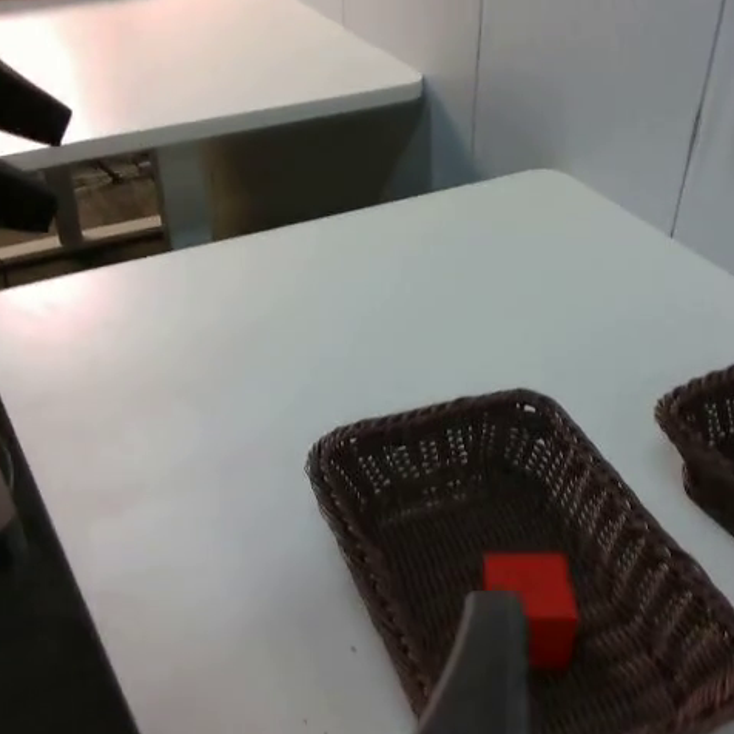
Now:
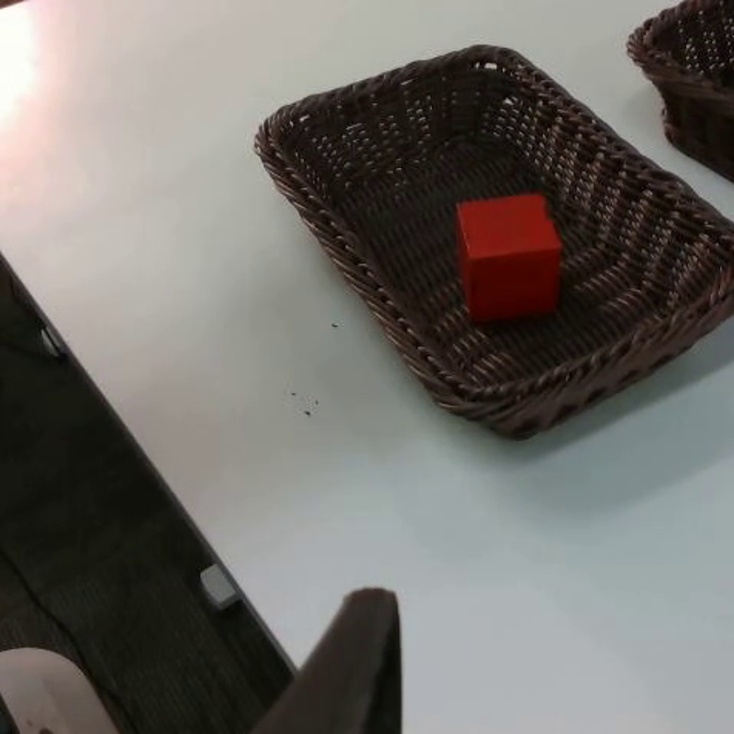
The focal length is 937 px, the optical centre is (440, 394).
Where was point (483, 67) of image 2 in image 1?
[522, 408]
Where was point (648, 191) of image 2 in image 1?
[664, 565]
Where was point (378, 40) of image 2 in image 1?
[430, 349]
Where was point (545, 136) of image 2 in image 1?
[572, 483]
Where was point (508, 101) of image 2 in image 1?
[541, 441]
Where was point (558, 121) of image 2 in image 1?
[586, 474]
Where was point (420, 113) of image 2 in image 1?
[460, 441]
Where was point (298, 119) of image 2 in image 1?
[348, 440]
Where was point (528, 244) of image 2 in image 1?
[547, 610]
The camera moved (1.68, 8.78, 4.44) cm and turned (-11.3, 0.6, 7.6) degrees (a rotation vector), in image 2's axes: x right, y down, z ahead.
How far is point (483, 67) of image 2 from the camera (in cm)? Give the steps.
In image 1: (522, 408)
Lens distortion: small
Corrected for the turn = (522, 408) rotated by (11.3, -0.6, -7.6) degrees = (502, 211)
Shift in y = 211 - 67 = 144 px
Pixels from centre = 211 - 394 = -183 px
Depth = (focal length * move down - pixels from centre * move ahead) / shift = (937 * 8.78 - (-183) * 4.44) / 144 = (8226.86 - (-812.52)) / 144 = 9039.38 / 144 = 62.8 cm
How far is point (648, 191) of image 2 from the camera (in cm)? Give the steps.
In image 1: (664, 565)
Lens distortion: small
Corrected for the turn = (664, 565) rotated by (11.3, -0.6, -7.6) degrees = (659, 349)
Shift in y = 349 - 191 = 158 px
Pixels from centre = 349 - 394 = -45 px
Depth = (focal length * move down - pixels from centre * move ahead) / shift = (937 * 8.78 - (-45) * 4.44) / 158 = (8226.86 - (-199.8)) / 158 = 8426.66 / 158 = 53.3 cm
